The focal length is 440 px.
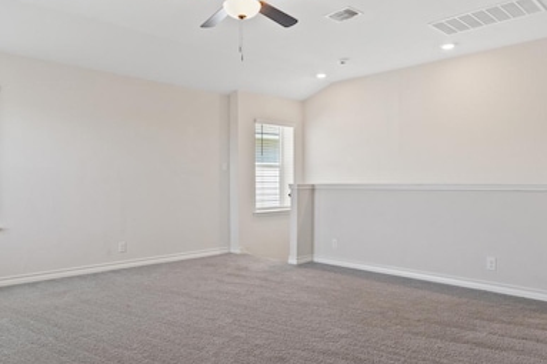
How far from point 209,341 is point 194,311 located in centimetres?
76

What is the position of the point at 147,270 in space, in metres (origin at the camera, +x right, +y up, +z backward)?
(-1.61, -1.13, -5.63)

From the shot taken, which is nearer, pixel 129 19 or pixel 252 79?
pixel 129 19

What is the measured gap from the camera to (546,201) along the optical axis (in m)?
4.19

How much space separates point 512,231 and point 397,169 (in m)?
2.20

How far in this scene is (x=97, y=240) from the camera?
559 cm

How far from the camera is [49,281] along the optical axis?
5027mm

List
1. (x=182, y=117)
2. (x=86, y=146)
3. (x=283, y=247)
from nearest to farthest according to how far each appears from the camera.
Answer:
(x=86, y=146)
(x=182, y=117)
(x=283, y=247)

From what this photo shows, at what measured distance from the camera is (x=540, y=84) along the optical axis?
16.7ft

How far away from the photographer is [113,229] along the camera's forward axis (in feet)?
18.8

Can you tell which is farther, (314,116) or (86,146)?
(314,116)

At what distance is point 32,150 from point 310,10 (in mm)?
3457

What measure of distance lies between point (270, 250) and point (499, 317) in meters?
4.23

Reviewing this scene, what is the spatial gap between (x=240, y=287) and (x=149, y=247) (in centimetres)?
194

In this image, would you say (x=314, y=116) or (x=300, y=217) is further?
(x=314, y=116)

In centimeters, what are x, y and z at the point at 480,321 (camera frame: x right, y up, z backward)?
(167, -113, -355)

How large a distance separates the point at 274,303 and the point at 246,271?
1442mm

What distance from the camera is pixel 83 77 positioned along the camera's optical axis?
5433 mm

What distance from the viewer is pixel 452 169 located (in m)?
5.87

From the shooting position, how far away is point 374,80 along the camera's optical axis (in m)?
6.67

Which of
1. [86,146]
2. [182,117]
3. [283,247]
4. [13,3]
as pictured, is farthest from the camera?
[283,247]

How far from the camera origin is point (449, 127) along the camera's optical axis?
5.89m

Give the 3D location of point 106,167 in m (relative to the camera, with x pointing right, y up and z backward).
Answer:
(-2.15, 0.18, -5.66)
